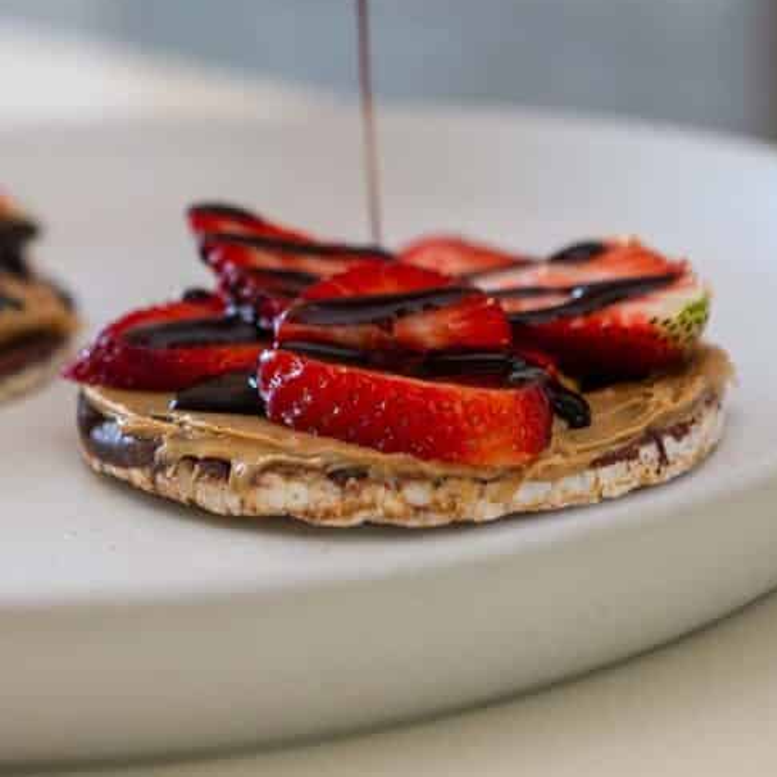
Input: Need depth of the sliced strawberry near (406,410) from the camera. Use mm.
Output: 399 millimetres
Input: does the strawberry slice with green stem near (591,305) exceed 1100 millimetres in distance from the camera
(yes/no)
Output: No
Input: distance from the strawberry slice with green stem near (591,305) to the sliced strawberry near (406,410), in mm?
Output: 45 millimetres
Input: Does the gap between the lens and point (378,193) exceed 400 millimetres? (yes/no)
Output: Yes
Input: How far does point (173,199) lie from the point of view of this shot, in mm?
Output: 586 millimetres
Input: Pick the nearer of point (298,128) and point (628,383).
Output: Point (628,383)
Input: Kindly provide the distance between point (628,383) and point (298,128). Use mm.
Output: 177 millimetres
Input: How far is point (378,193) to point (173,199), in mm?
Output: 41 millimetres
